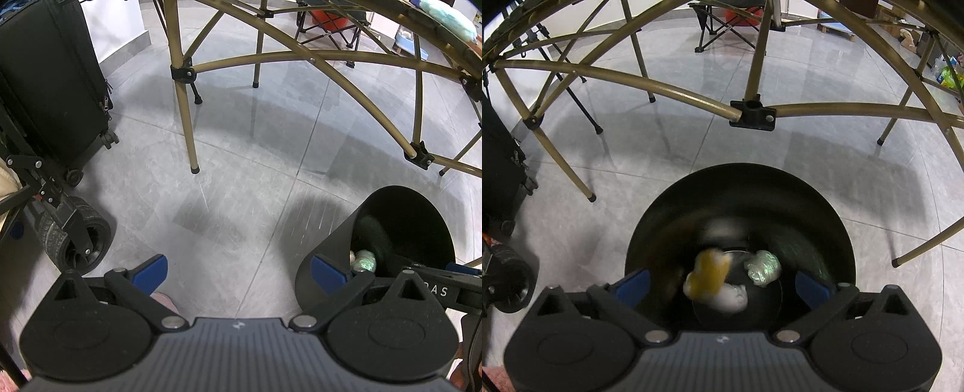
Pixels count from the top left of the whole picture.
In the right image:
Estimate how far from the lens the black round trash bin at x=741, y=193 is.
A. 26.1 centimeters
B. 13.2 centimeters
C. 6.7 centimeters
A. 26.1 centimeters
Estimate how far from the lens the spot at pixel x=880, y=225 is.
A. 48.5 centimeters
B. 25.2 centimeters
A. 48.5 centimeters
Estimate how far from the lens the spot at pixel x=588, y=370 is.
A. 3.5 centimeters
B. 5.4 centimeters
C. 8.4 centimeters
A. 3.5 centimeters
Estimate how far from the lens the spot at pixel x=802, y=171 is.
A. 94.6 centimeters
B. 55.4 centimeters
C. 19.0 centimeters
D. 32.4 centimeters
B. 55.4 centimeters
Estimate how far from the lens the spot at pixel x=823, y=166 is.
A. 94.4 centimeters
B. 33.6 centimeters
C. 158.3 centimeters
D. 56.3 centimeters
D. 56.3 centimeters
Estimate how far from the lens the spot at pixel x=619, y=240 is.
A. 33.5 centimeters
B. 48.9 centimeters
B. 48.9 centimeters
